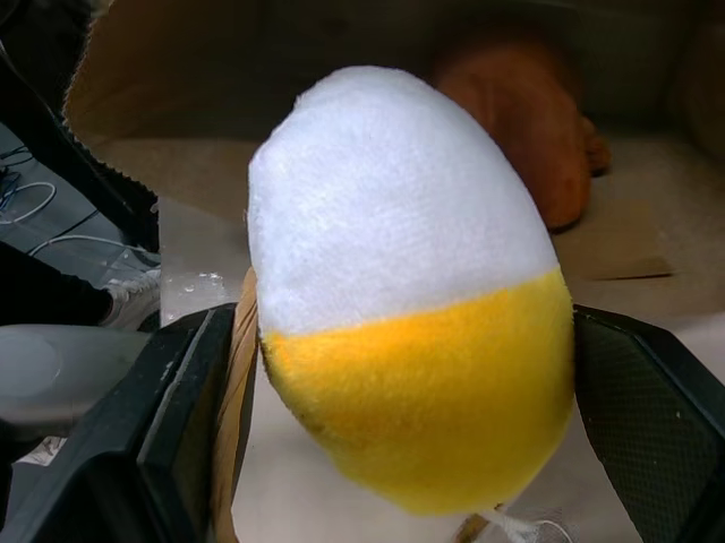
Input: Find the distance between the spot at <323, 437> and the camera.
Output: about 0.072 m
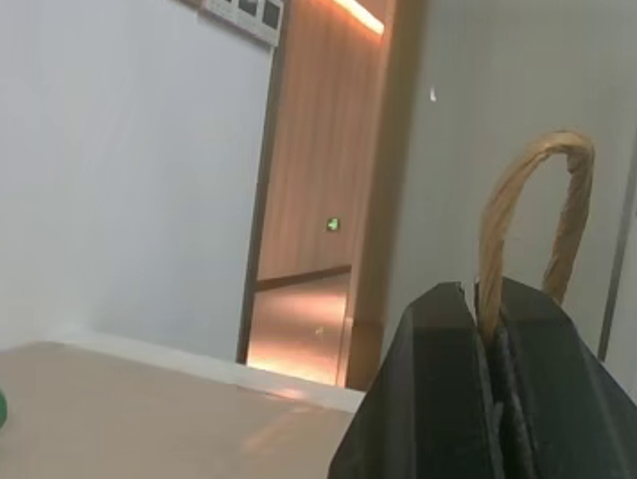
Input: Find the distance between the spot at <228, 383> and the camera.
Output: about 0.881 m
